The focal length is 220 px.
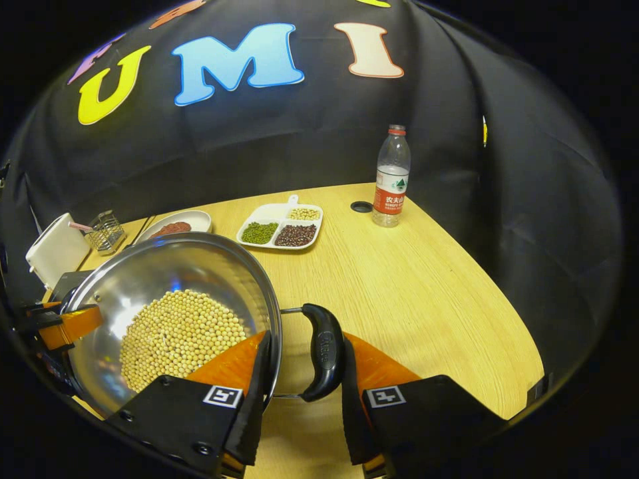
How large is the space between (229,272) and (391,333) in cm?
20.8

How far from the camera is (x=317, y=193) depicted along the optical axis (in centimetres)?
59.8

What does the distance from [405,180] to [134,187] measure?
0.769 meters

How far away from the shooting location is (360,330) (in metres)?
0.242

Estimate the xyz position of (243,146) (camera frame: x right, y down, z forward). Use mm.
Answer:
(-202, -293, 512)

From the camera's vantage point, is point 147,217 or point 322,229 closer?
point 322,229

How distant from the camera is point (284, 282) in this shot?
12.68 inches

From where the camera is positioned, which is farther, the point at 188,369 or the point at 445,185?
the point at 445,185

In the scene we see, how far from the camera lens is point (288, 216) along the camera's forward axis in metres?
0.462

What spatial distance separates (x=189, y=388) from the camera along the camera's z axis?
52 millimetres

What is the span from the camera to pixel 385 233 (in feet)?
1.354

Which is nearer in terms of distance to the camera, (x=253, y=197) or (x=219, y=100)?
(x=219, y=100)

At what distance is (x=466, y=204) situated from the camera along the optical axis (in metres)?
0.679

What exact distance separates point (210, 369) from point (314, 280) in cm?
25.0

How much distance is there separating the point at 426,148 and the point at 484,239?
0.429 m

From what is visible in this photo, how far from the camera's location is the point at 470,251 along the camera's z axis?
0.718 m

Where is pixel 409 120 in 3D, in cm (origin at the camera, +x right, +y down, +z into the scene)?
(28.3, -41.4, 52.4)

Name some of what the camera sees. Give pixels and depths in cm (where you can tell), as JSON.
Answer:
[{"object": "water bottle", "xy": [391, 177]}, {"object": "pot", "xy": [168, 272], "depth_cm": 21.0}]
